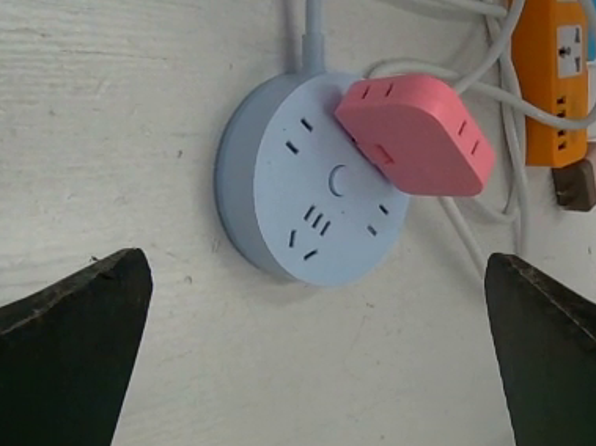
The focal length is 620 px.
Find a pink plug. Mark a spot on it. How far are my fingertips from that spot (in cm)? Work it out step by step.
Where the fingertips would meet: pixel (314, 266), depth ≈ 14.9 cm
Pink plug: pixel (414, 127), depth ≈ 25.4 cm
Ahead = object depth − fingertip depth = 25.4 − 14.9 = 10.5 cm
Right of the fingertips ≈ 3.7 cm
Down from the fingertips ≈ -4.5 cm
Straight-line distance = √(ahead² + right² + down²) = √(10.5² + 3.7² + (-4.5)²) = 12.0 cm
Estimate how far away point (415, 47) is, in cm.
35.7
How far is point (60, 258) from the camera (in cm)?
23.4
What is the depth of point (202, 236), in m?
0.275
